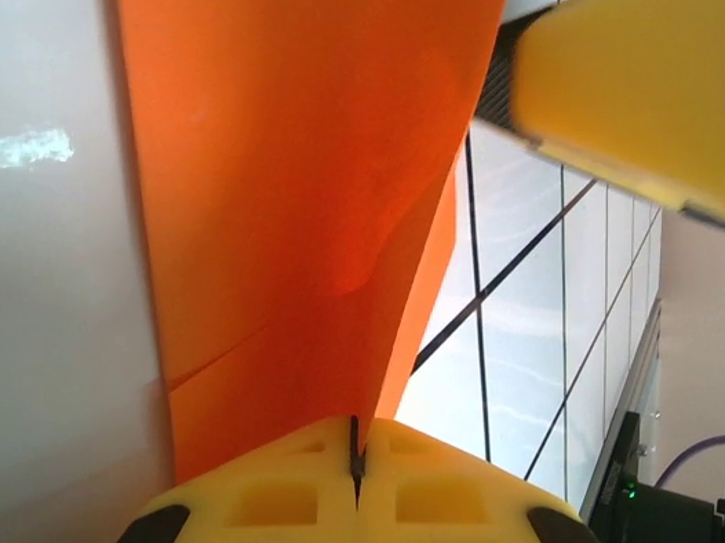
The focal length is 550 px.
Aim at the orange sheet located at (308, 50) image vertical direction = up
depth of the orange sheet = 8.8 cm
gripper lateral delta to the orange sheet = 0.8 cm left
